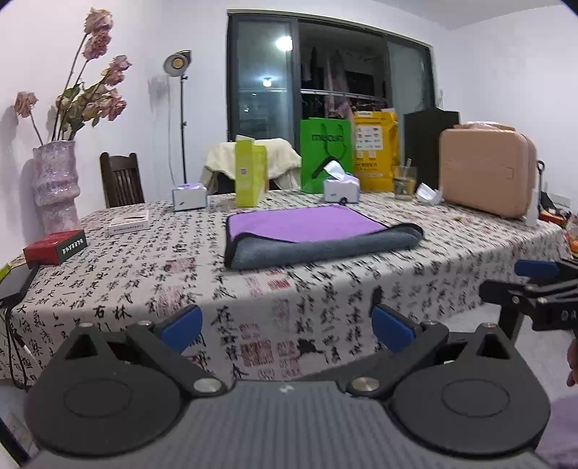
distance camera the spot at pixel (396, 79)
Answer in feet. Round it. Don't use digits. eight feet
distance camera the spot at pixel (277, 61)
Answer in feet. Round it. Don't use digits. seven feet
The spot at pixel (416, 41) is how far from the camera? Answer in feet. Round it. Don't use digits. seven feet
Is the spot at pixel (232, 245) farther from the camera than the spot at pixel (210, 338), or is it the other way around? the spot at pixel (232, 245)
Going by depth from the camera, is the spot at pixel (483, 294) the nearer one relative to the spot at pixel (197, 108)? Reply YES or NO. YES
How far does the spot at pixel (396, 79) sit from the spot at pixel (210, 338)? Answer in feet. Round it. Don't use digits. ten feet
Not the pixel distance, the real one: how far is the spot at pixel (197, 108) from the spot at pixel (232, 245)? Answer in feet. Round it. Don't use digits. seven feet
